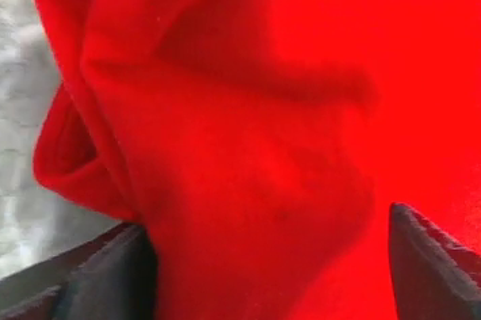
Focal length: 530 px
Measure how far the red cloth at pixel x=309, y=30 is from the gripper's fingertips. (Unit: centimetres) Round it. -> The red cloth sits 5 centimetres from the gripper's fingertips.
